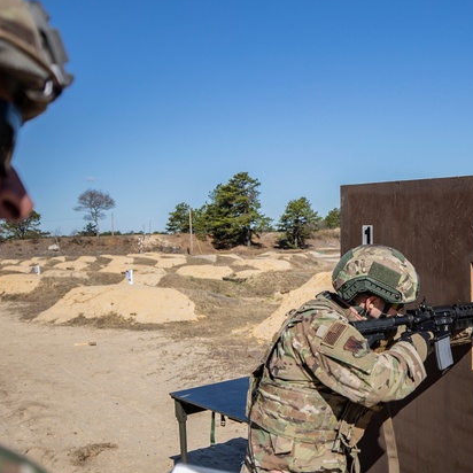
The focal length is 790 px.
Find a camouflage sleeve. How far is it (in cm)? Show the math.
Location: (356, 362)
Opposite edges: (293, 336), (416, 386)
Size in the image = sqrt((416 - 293)^2 + (386 - 336)^2) = 133 px
True size ≈ 40.6 cm
Depth = focal length * true size / size in the image = 790 * 40.6 / 133 = 241.2 cm
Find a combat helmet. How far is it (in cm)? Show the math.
Location: (375, 274)
Opposite edges: (334, 269), (417, 280)
Size in the image = sqrt((417 - 334)^2 + (280 - 269)^2) = 84 px
True size ≈ 26.8 cm
Depth = focal length * true size / size in the image = 790 * 26.8 / 84 = 252.0 cm
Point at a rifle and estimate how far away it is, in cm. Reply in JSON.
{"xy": [437, 323], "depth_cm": 261.6}
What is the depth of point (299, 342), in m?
2.502
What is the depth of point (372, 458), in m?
3.232
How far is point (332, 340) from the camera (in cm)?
242.8
